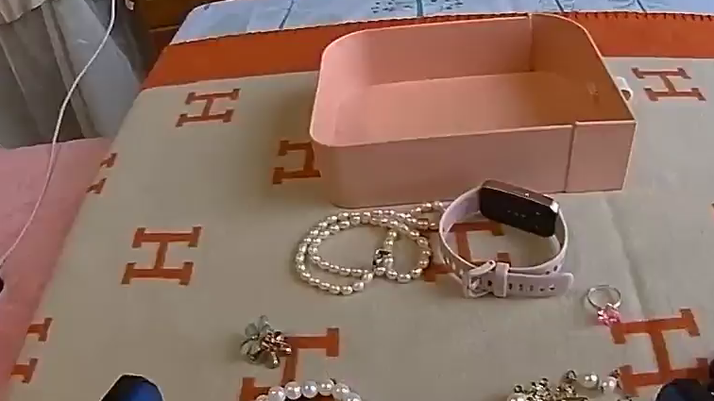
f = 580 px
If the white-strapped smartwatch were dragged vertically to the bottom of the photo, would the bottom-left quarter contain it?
no

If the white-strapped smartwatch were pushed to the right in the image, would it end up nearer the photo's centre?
no

